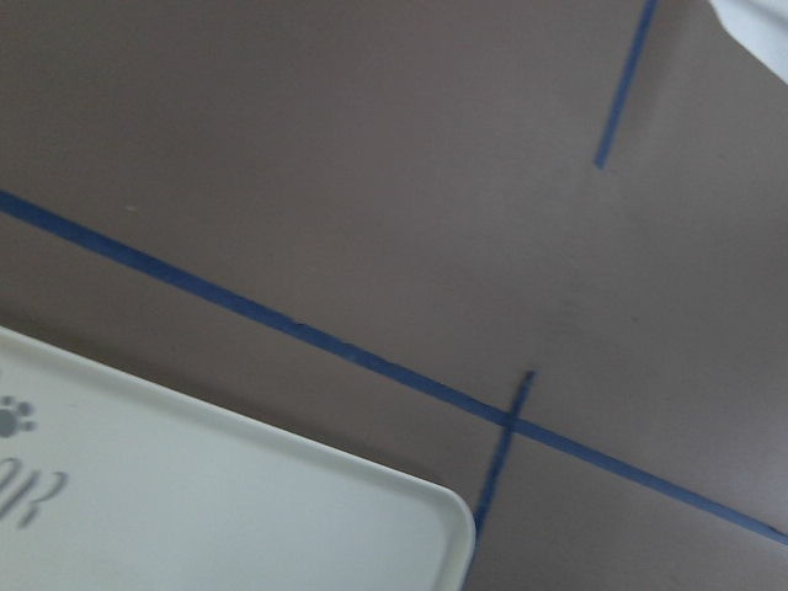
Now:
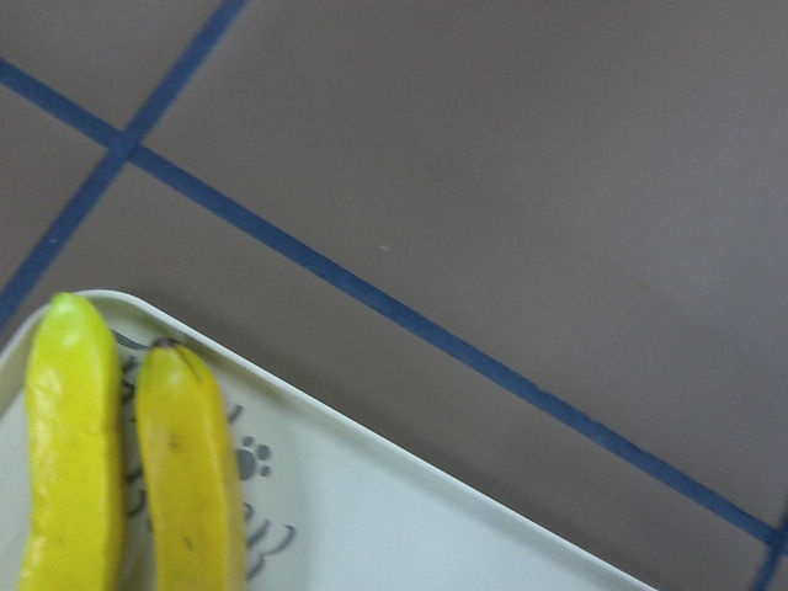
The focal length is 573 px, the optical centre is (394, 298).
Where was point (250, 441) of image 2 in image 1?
[10, 400]
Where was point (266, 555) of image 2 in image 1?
[39, 502]
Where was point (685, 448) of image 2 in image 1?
[426, 357]
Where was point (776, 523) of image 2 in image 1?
[507, 408]
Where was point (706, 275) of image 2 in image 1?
[431, 212]
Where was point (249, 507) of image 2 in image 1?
[15, 461]
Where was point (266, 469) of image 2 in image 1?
[30, 424]
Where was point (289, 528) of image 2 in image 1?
[60, 475]
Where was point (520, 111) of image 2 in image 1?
[251, 77]
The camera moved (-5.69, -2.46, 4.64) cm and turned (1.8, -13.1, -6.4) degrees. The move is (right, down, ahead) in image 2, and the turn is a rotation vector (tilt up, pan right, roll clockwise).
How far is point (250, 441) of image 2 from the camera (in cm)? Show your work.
Match in image 1: (10, 400)
Lens distortion: small
With the camera's turn undone = (10, 400) rotated by (-1.8, 13.1, 6.4) degrees = (167, 374)
Disparity in x = 167 - 250 = -83 px
Pixels from centre = 167 - 394 = -227 px
Depth = (focal length * move right - pixels from centre * move ahead) / disparity = (573 * (-5.69) - (-227) * 4.64) / (-83) = (-3260.37 - (-1053.28)) / (-83) = -2207.09 / (-83) = 26.6 cm
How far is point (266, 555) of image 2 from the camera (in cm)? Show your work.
Match in image 1: (39, 502)
Lens distortion: small
With the camera's turn undone = (39, 502) rotated by (-1.8, 13.1, 6.4) degrees = (179, 469)
Disparity in x = 179 - 266 = -87 px
Pixels from centre = 179 - 394 = -215 px
Depth = (focal length * move right - pixels from centre * move ahead) / disparity = (573 * (-5.69) - (-215) * 4.64) / (-87) = (-3260.37 - (-997.6)) / (-87) = -2262.77 / (-87) = 26.0 cm
